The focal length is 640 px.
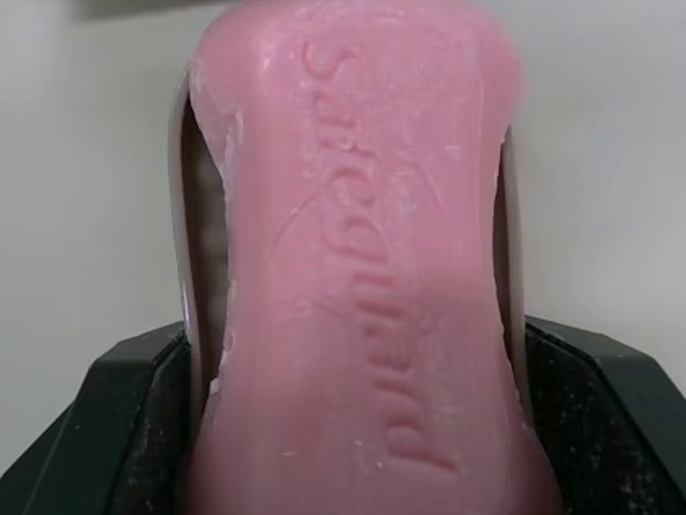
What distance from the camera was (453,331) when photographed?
77 millimetres

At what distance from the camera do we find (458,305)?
0.08 meters

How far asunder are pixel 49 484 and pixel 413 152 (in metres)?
0.06

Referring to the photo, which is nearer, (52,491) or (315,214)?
(52,491)

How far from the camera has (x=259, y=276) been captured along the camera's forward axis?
0.259ft

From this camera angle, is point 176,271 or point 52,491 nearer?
point 52,491

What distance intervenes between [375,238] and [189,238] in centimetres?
3.1

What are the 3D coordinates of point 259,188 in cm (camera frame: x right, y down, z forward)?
(-1.1, -0.9, 8.2)

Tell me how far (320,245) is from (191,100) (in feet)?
0.11

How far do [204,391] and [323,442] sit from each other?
0.89 inches

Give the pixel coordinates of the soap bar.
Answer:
(364, 308)

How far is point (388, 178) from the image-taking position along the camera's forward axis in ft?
0.27

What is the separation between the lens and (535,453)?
78mm

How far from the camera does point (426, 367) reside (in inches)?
2.91

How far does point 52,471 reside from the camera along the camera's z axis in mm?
59

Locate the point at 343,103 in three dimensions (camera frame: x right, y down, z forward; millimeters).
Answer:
(0, -20, 84)

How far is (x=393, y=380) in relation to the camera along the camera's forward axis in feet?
0.24
